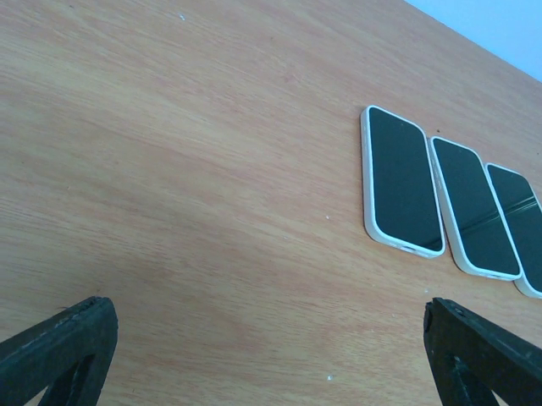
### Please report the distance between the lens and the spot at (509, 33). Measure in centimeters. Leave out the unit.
57.2

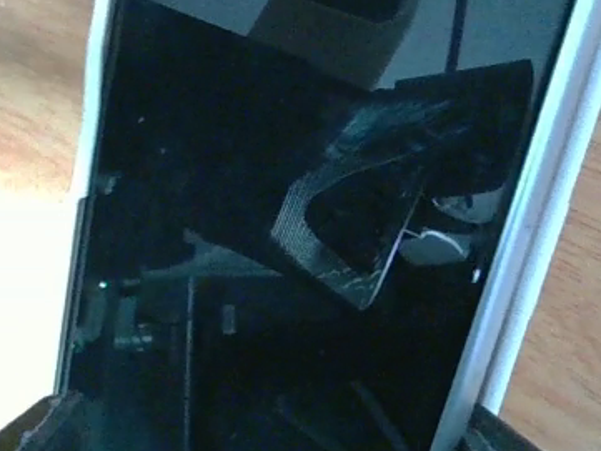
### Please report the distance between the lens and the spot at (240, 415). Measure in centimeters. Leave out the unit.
10.7

